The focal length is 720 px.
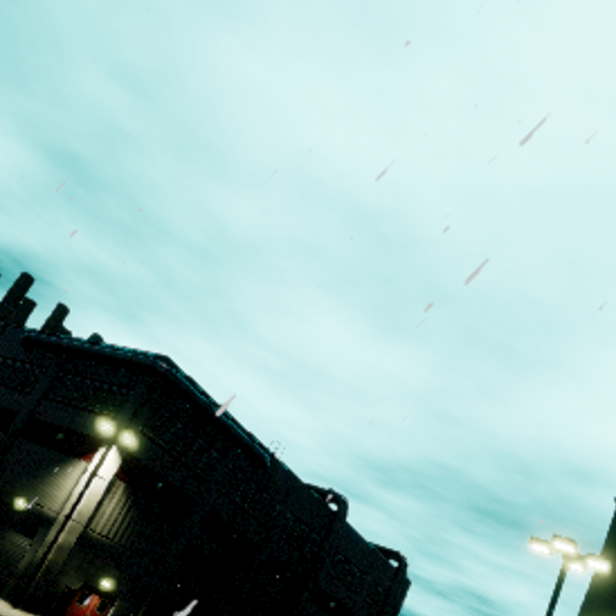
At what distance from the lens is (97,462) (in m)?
37.5

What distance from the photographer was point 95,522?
37295 millimetres

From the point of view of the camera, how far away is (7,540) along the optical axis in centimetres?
3779

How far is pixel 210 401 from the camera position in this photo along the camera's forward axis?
43447 mm

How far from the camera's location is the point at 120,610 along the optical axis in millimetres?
38979

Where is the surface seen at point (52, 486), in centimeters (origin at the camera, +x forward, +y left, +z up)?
(3824, 1378, -996)

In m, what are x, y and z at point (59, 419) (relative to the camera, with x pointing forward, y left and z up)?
(41.42, 14.33, -6.80)

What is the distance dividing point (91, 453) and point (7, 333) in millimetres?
14964

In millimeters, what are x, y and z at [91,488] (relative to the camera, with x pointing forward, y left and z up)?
(36679, 11267, -9688)

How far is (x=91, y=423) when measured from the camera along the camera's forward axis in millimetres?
39922

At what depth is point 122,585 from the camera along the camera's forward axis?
39004mm

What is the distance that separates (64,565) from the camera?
35.9 metres

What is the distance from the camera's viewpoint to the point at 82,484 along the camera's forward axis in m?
37.0
